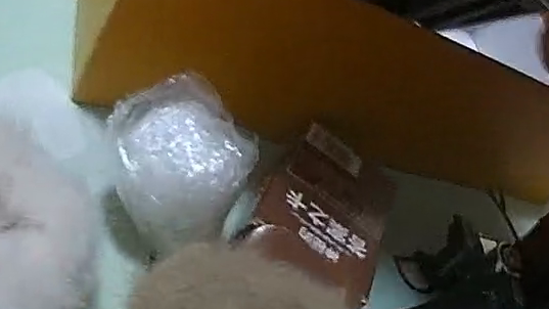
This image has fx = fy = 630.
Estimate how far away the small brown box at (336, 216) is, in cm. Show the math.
True span ≈ 3.8 cm
Edge pixels: (269, 178), (380, 241)
Span in pixels = √((380 - 269)² + (241 - 178)²) = 128 px
Depth = focal length × true span / span in pixels = 630 × 3.8 / 128 = 18.7 cm
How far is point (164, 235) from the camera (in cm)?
14.3
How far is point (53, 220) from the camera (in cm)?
12.4
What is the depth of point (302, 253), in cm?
16.5
